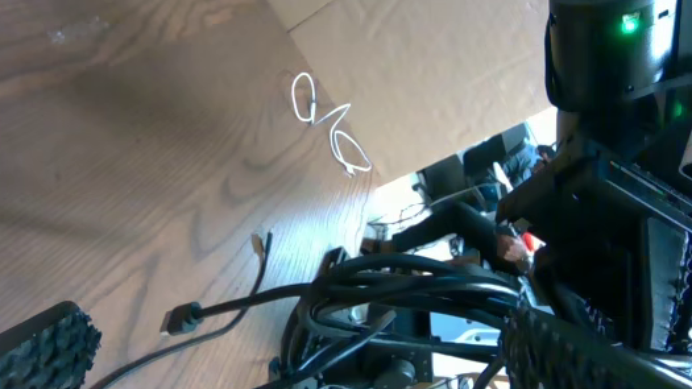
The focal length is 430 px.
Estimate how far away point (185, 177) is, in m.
0.48
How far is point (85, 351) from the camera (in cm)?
9.6
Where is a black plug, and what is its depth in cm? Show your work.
Position in the image: (181, 322)
Opposite edges: (162, 322), (197, 316)
Size in pixels = sqrt((197 - 162)^2 + (322 - 316)^2) = 36 px
Actual size: about 3.2 cm
Depth = focal length * actual size / size in pixels = 430 * 3.2 / 36 = 38.2 cm
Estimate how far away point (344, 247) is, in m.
0.72
